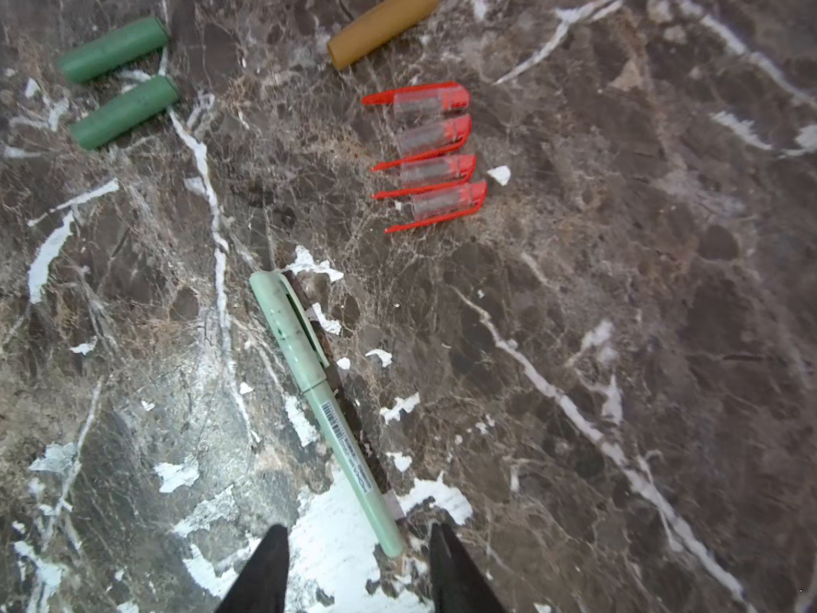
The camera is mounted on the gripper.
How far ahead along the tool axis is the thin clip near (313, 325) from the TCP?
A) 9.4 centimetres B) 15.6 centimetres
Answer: A) 9.4 centimetres
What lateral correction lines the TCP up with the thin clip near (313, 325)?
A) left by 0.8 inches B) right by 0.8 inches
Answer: A) left by 0.8 inches
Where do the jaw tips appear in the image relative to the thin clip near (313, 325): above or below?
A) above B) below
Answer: B) below
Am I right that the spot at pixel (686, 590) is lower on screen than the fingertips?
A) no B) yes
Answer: B) yes
